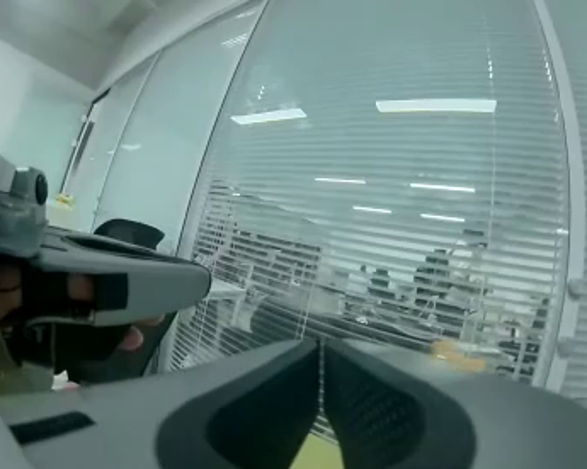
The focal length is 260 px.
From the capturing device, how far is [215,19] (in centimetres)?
120.4

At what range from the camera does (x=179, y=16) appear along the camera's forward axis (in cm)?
160.8

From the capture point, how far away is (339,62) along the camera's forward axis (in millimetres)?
662

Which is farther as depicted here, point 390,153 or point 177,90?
point 177,90

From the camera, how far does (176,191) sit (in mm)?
963

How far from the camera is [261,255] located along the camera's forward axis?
0.698 m

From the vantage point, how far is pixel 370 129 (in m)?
0.574

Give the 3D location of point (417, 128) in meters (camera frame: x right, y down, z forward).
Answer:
(0.280, -0.241, 0.509)

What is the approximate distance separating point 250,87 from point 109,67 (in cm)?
335.0

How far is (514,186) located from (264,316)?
0.654 m

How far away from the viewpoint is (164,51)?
1.533 m

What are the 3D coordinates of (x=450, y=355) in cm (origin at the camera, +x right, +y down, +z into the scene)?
(29.2, 23.9, 41.5)

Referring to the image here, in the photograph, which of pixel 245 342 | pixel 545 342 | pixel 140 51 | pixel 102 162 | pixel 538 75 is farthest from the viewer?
pixel 140 51

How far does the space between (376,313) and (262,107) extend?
0.712 m

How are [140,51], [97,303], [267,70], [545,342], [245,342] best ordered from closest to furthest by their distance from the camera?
1. [97,303]
2. [545,342]
3. [245,342]
4. [267,70]
5. [140,51]

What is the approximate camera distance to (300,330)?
60.7 cm

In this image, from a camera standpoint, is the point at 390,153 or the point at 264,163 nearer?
the point at 390,153

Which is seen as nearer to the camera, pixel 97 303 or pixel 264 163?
pixel 97 303

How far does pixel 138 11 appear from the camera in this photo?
7.779 feet

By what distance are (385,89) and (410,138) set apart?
0.168 metres

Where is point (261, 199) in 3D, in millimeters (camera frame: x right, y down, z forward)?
(-93, -99, 727)

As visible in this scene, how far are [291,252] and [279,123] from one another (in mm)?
398

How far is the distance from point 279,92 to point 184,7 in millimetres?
1887
